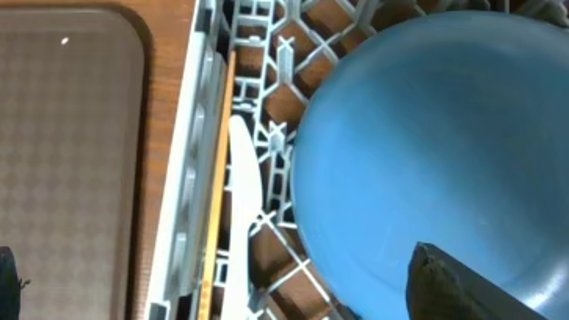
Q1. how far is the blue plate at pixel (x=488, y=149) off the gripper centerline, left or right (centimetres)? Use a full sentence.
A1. I need to move sideways to line up with the blue plate at pixel (x=488, y=149), and the move is 12.7 cm to the right.

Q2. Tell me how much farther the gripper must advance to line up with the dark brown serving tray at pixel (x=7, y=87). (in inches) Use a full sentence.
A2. Only counting the approach direction, the dark brown serving tray at pixel (x=7, y=87) is forward of the fingertip plane by 12.5 in.

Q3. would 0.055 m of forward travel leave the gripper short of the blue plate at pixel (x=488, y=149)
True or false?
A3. True

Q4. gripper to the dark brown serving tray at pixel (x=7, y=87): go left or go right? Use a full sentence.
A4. For alignment with the dark brown serving tray at pixel (x=7, y=87), the direction of travel is left.

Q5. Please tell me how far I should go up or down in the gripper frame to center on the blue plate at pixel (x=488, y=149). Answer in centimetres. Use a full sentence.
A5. In the gripper's own frame, the vertical correction needed to align with the blue plate at pixel (x=488, y=149) is 4.8 cm down.

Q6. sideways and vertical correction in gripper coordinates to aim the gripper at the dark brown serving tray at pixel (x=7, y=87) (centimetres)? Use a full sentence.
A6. The sideways and vertical offset from the gripper's axis to the dark brown serving tray at pixel (x=7, y=87) is 17.7 cm to the left and 9.3 cm down.

